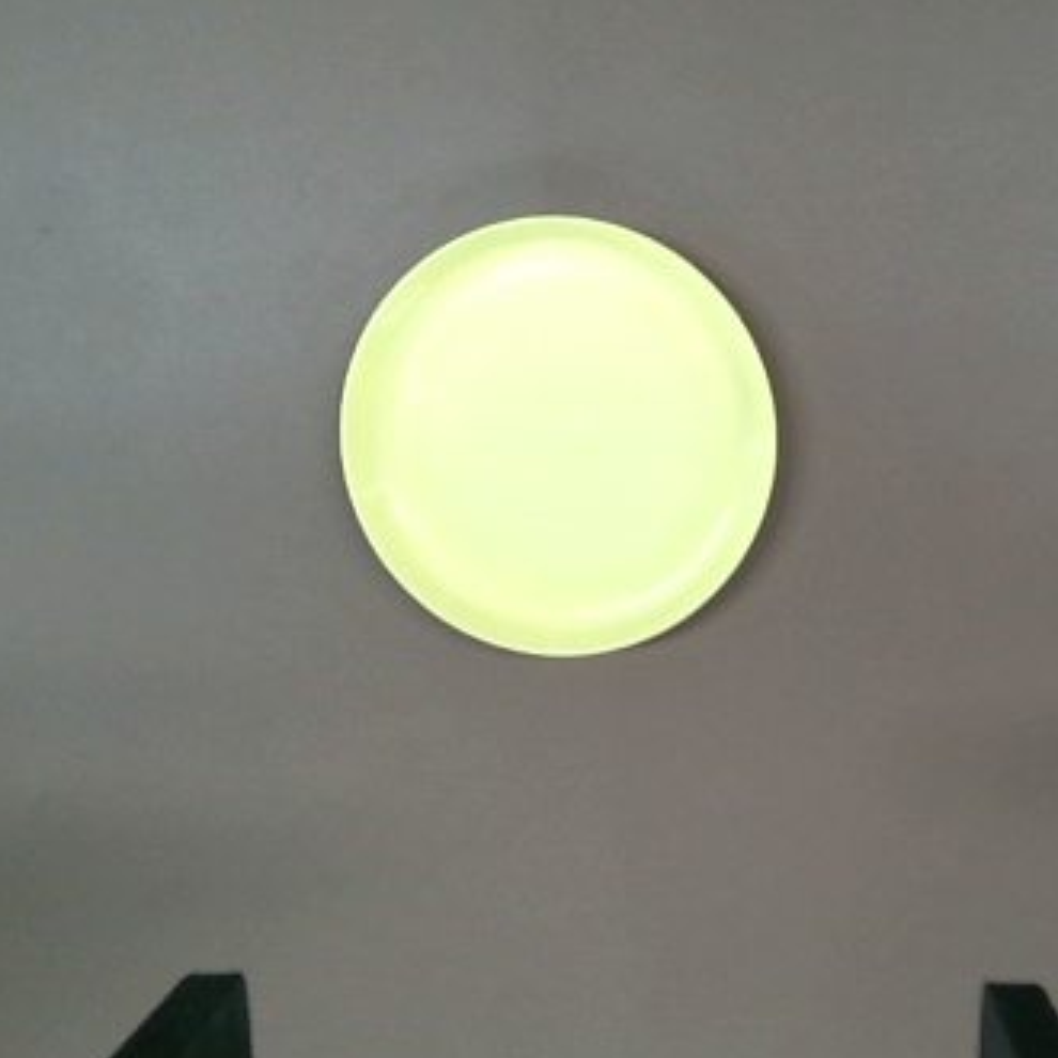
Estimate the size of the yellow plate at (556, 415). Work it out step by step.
Actual size ~ 18.8 cm
Edges: (557, 216), (557, 655)
Size in the image = 655 - 216 = 439 px
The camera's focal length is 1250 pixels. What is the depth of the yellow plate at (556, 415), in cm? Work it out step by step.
Depth = focal length * actual size / size in the image = 1250 * 18.8 / 439 = 53.5 cm
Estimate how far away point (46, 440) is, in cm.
55.9
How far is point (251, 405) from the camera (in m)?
0.550
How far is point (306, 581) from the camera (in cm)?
56.3
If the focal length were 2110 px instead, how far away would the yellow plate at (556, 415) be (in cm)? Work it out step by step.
Depth = focal length * actual size / size in the image = 2110 * 18.8 / 439 = 90.4 cm
